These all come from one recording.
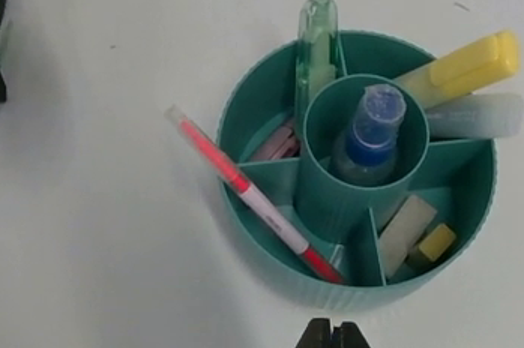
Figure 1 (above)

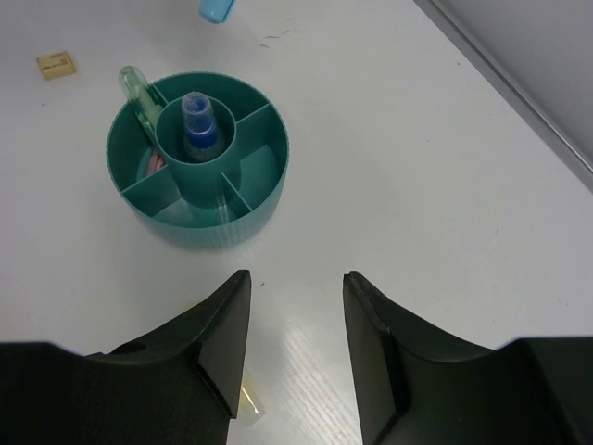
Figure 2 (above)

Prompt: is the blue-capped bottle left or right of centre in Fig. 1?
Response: right

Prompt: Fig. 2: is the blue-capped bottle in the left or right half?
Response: left

